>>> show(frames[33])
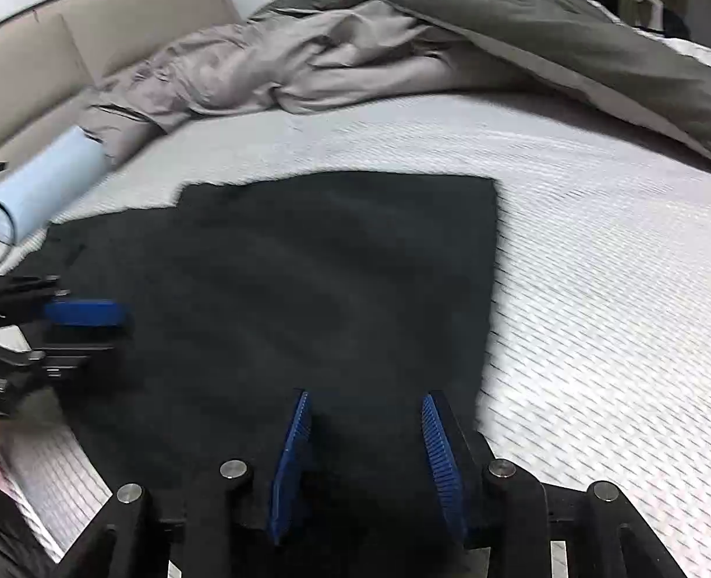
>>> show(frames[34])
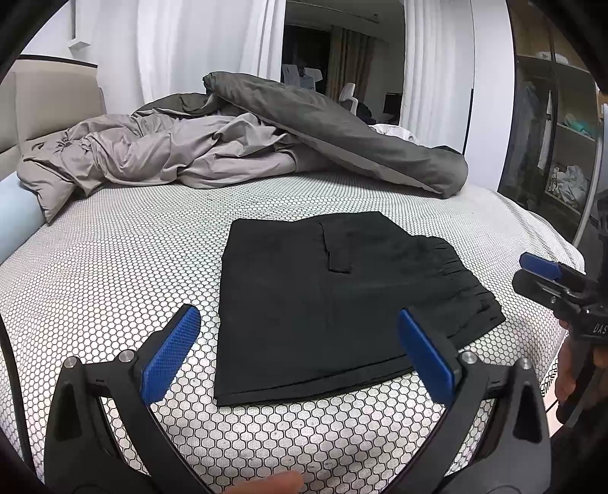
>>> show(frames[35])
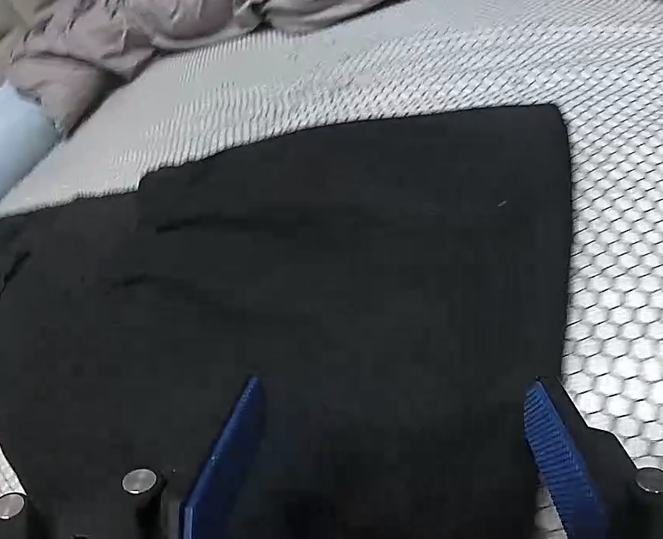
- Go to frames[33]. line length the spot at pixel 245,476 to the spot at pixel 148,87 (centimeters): 93.2
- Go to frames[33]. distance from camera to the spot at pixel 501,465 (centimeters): 7.6
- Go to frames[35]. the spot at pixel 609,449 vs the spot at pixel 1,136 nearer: spot at pixel 609,449
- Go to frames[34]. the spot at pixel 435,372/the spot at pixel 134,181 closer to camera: spot at pixel 435,372
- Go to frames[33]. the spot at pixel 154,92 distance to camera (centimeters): 66.8
